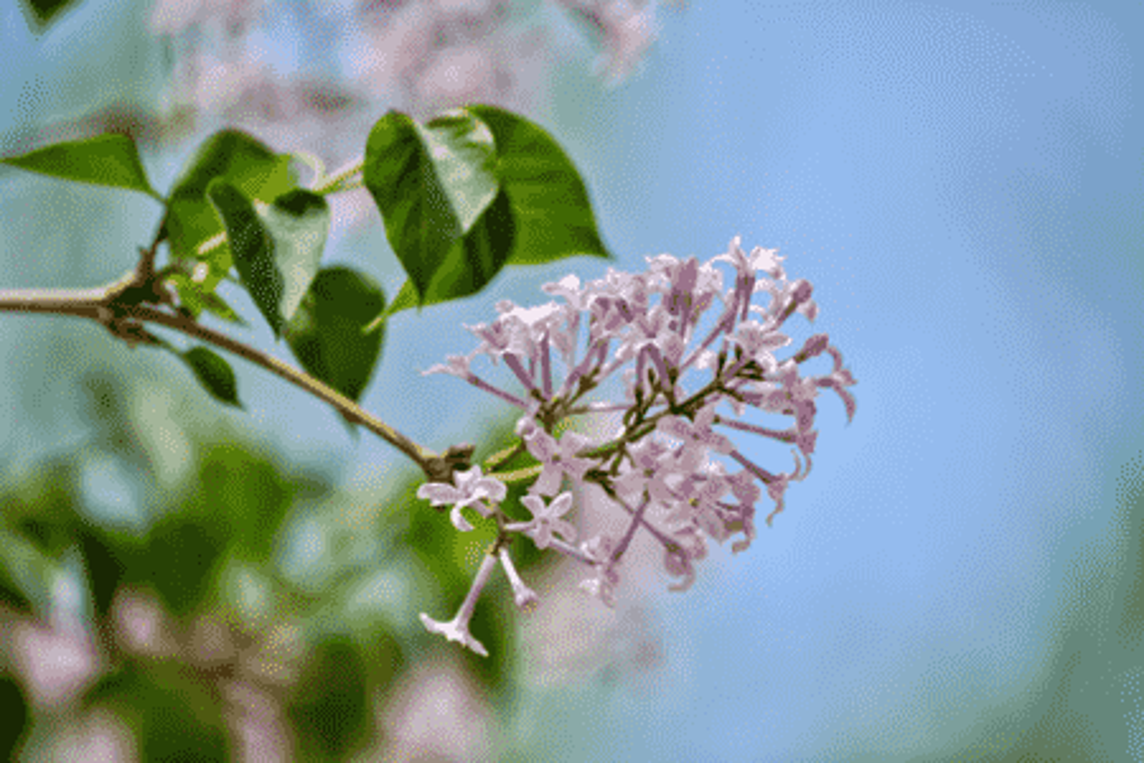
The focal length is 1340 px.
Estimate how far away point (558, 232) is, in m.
0.22
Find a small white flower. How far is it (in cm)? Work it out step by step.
Pixel: (463, 494)
Edge pixels: (418, 497), (507, 489)
Apparent size = √((507 - 418)² + (497 - 489)²) = 89 px
Actual size ≈ 1.3 cm
Distance = focal length × actual size / apparent size = 1340 × 1.3 / 89 = 19.6 cm
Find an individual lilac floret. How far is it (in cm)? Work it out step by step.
Pixel: (466, 611)
Edge pixels: (451, 639), (491, 558)
Apparent size = √((491 - 451)² + (639 - 558)²) = 90 px
Actual size ≈ 1.4 cm
Distance = focal length × actual size / apparent size = 1340 × 1.4 / 90 = 20.8 cm
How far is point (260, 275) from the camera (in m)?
0.20
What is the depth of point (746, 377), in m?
0.19
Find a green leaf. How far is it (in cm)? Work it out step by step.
Pixel: (430, 186)
Edge pixels: (420, 298), (438, 118)
Apparent size = √((438 - 420)² + (298 - 118)²) = 181 px
Actual size ≈ 2.7 cm
Distance = focal length × actual size / apparent size = 1340 × 2.7 / 181 = 20.0 cm
